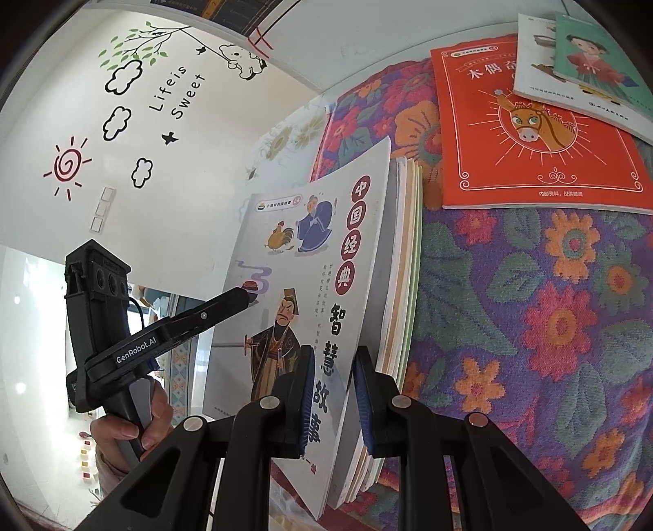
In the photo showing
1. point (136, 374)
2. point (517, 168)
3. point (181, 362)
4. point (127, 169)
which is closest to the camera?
point (517, 168)

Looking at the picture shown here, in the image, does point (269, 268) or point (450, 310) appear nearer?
point (450, 310)

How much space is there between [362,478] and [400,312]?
0.331ft

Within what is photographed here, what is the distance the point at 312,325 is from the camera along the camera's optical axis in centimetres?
15.0

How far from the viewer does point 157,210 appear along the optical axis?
3.611 ft

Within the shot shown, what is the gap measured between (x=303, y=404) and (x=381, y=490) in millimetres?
122

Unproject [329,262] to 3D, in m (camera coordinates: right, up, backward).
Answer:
(0.000, 0.016, -0.151)

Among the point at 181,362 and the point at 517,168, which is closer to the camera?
the point at 517,168

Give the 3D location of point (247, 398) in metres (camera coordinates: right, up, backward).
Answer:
(-0.064, -0.085, -0.178)

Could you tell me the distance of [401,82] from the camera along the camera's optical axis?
0.209m

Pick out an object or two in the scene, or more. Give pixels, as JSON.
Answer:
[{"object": "green book", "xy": [600, 70]}, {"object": "white book", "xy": [535, 57]}, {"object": "red book", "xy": [531, 123]}]

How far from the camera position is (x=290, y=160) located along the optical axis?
1.253ft

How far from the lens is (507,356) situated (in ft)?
0.351

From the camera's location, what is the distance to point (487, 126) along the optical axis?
129 mm

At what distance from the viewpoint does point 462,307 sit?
134 mm

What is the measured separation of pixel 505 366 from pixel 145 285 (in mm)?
1481

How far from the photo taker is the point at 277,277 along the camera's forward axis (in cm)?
19.0

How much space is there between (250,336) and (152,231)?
1320 millimetres
